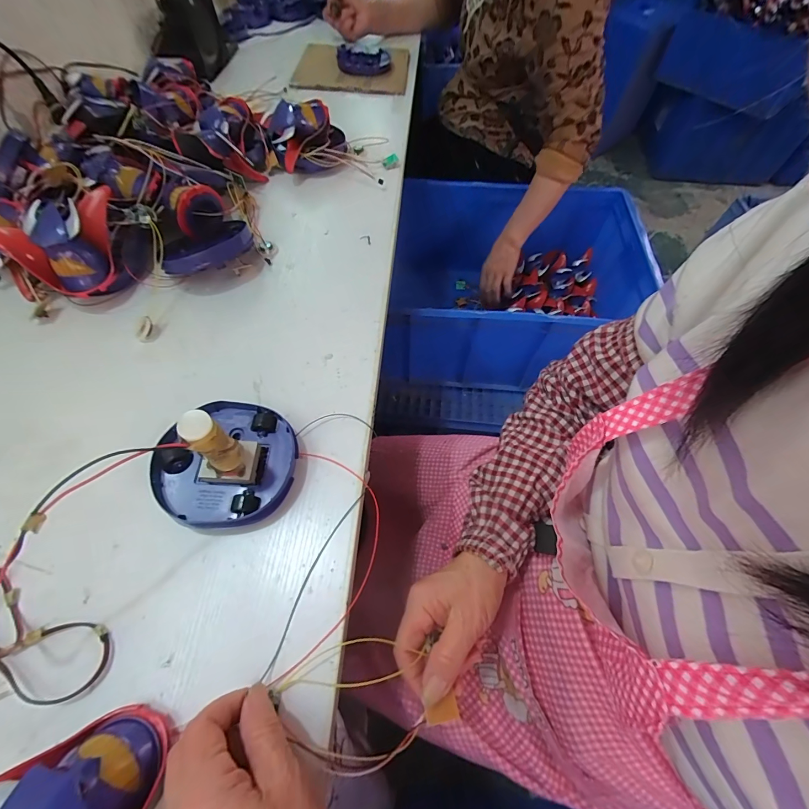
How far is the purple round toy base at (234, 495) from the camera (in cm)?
30.9
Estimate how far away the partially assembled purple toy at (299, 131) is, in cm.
54.0
